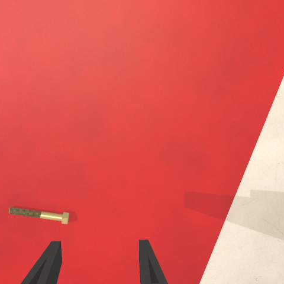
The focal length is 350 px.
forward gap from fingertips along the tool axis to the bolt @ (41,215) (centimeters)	6.5
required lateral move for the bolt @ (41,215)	left
